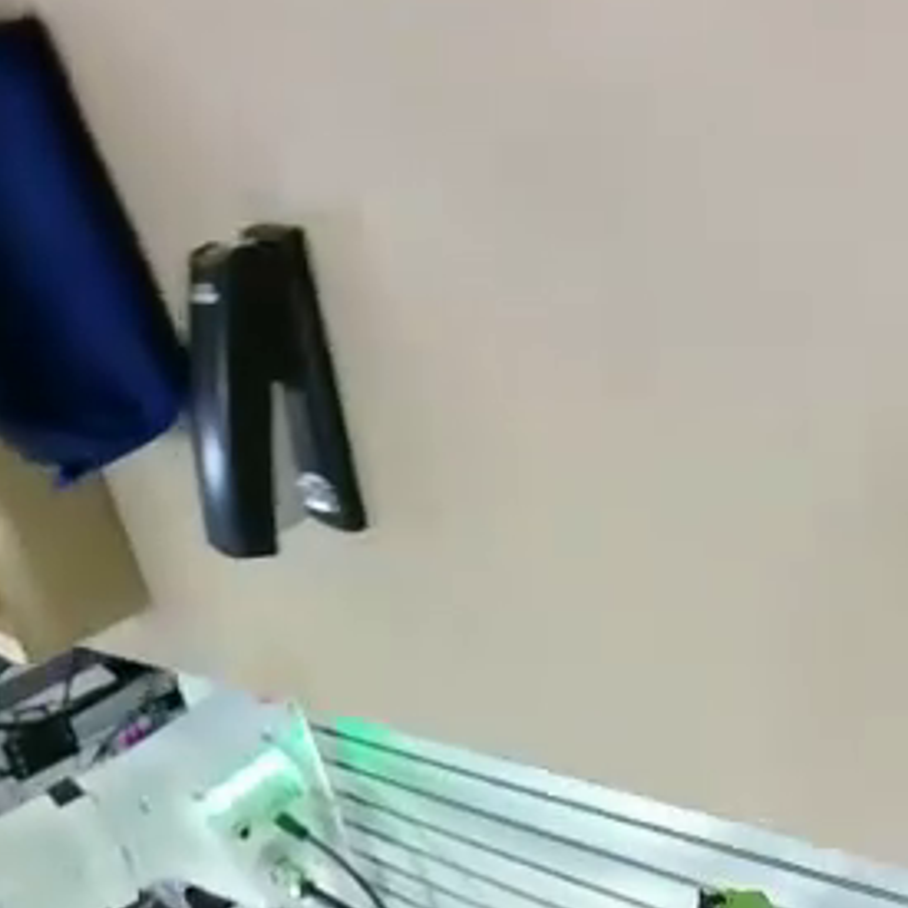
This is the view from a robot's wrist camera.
The black bar has a width of 0.054 m.
Of the navy case and the black bar, the lower depth value goes to the black bar.
